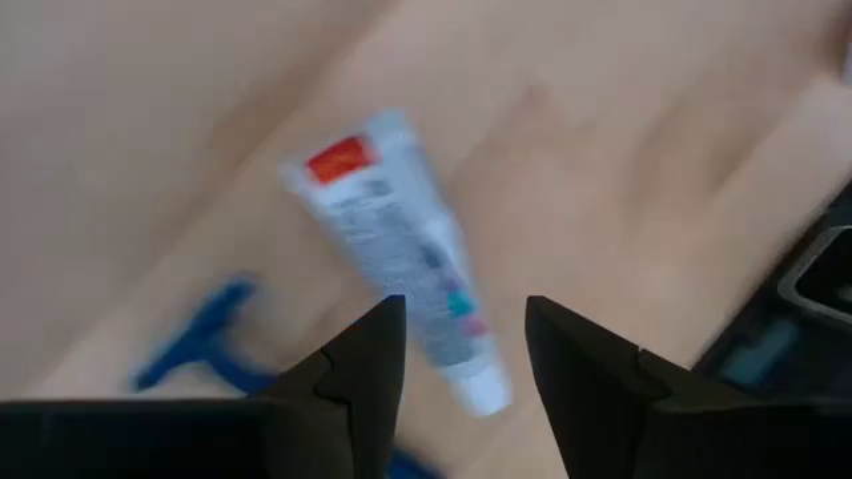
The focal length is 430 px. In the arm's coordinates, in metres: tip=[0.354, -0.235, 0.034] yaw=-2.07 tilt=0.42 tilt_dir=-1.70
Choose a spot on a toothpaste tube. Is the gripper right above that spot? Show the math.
Toothpaste tube: pixel (409, 214)
Going straight down, the gripper lands at: (432, 292)
Error right in the picture ≈ -0.007 m
Error up in the picture ≈ 0.023 m
Picture right, in the arm's axes = (cos(yaw), sin(yaw)) = (cos(-2.07), sin(-2.07)) = (-0.479, -0.878)
Picture up, in the arm's axes = (-sin(yaw), cos(yaw)) = (0.878, -0.479)
Move = error right × picture right + error up × picture up = -0.007 × (-0.479, -0.878) + 0.023 × (0.878, -0.479) = (0.024, -0.005) m
Target = tip + move = (0.354, -0.235) + (0.024, -0.005) = (0.378, -0.240) m
Length of the move = √(0.024² + (-0.005)²) = 0.025 m
Lined up (within 0.02 m)? 0.025 ≥ 0.02, so no
